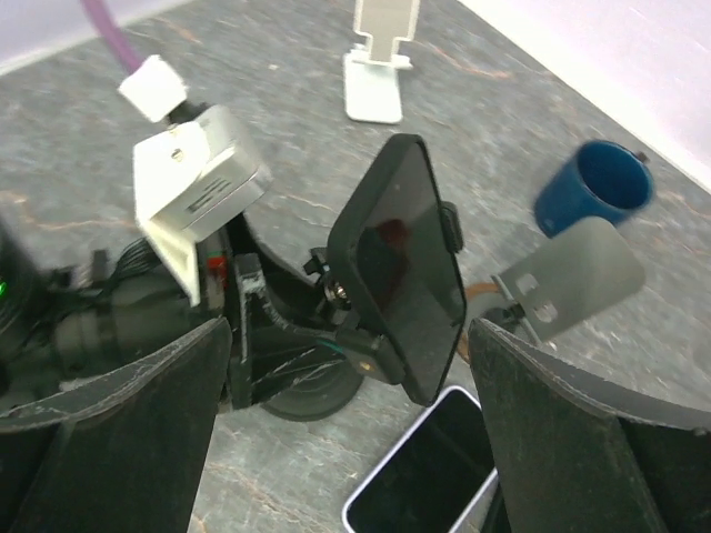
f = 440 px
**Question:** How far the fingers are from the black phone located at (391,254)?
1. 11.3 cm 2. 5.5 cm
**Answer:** 2. 5.5 cm

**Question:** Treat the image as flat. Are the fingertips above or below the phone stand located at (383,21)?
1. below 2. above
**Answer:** 1. below

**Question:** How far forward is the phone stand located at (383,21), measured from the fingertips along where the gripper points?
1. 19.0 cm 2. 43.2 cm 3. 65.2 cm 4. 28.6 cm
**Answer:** 2. 43.2 cm

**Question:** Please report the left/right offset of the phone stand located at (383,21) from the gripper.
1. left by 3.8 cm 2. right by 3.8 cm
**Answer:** 2. right by 3.8 cm

